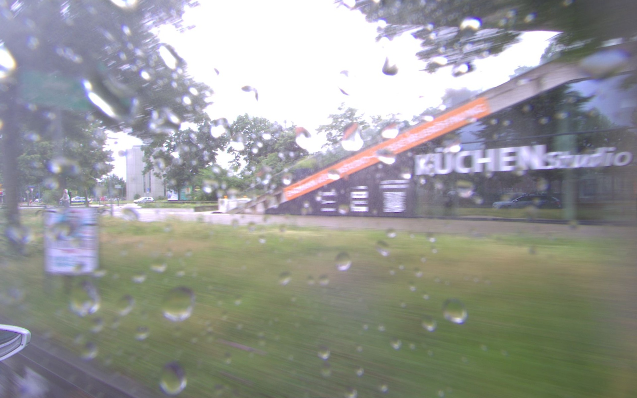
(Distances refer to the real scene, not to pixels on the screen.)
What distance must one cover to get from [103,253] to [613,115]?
6.88 meters

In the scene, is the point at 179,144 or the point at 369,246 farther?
the point at 179,144

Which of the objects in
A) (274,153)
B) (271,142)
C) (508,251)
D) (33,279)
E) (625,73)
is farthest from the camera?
(271,142)

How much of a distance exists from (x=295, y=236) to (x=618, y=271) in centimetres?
654

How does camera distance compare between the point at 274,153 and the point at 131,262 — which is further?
the point at 274,153

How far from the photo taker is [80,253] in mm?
4477

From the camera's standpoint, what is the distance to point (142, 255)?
6504mm

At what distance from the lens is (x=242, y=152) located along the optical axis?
7435cm

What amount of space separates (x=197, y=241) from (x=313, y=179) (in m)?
11.7

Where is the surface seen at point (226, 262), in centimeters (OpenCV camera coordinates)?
(-172, 103, 608)

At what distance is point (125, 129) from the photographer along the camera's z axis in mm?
7837

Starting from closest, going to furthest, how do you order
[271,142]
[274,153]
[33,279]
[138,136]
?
[33,279]
[138,136]
[274,153]
[271,142]

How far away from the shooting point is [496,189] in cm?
1399

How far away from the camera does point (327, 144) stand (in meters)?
51.5

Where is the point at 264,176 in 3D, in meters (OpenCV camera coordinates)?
(-8.34, -4.25, 50.06)

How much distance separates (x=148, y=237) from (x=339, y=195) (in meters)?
11.0

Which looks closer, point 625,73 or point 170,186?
point 625,73

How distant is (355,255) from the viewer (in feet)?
22.4

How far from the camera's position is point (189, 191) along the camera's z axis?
192 ft

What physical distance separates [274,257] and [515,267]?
13.7 feet

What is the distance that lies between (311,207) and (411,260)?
44.7 ft

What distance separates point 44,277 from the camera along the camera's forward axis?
531 centimetres

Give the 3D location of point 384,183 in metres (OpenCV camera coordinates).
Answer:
(3.39, -1.08, 16.88)
